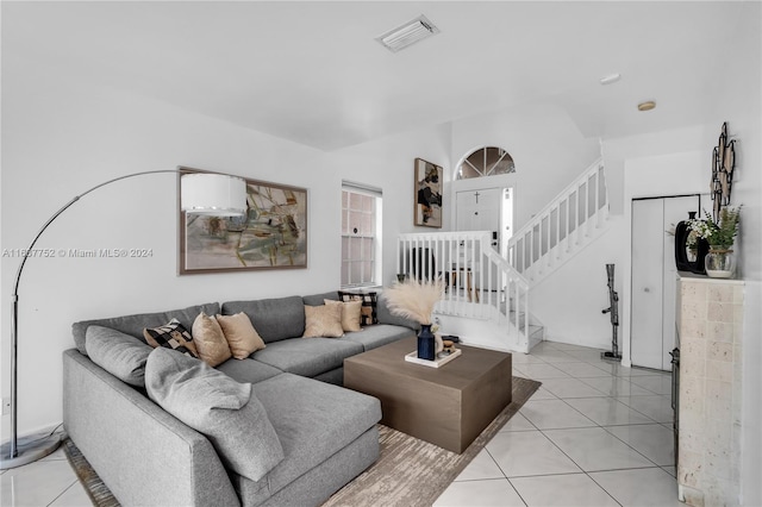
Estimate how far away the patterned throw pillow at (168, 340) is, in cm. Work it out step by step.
Opposite edges: (143, 332), (195, 345)
Real size ≈ 37.6 cm
Apparent size = √((195 - 143)² + (345 - 332)²) = 54 px
Focal length ≈ 370 px
Distance = focal length × real size / apparent size = 370 × 37.6 / 54 = 257.6 cm
